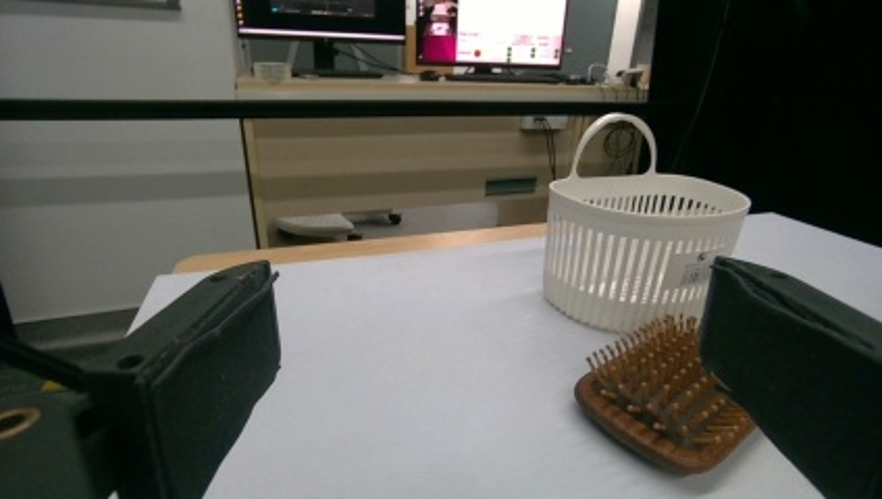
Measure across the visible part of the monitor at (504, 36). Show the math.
Physical span ≈ 59.9 cm
Endpoints: (417, 36), (562, 36)
Span in the image = 562 - 417 = 145 px
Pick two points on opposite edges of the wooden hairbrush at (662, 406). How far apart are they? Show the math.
Physical span ≈ 8.6 cm
Endpoints: (624, 338), (698, 470)
Span in the image = √((698 - 624)² + (470 - 338)²) = 151 px
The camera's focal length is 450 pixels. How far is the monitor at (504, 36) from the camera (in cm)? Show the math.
Depth = focal length × physical span / span in the image = 450 × 59.9 / 145 = 185.9 cm
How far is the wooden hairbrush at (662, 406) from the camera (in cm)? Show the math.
Depth = focal length × physical span / span in the image = 450 × 8.6 / 151 = 25.6 cm
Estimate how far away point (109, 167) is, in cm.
122.9
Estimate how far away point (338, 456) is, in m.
0.24
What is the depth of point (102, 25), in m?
1.11
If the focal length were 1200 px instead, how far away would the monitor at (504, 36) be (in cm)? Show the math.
Depth = focal length × physical span / span in the image = 1200 × 59.9 / 145 = 495.7 cm
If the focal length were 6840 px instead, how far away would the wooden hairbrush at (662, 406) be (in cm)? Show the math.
Depth = focal length × physical span / span in the image = 6840 × 8.6 / 151 = 389.6 cm
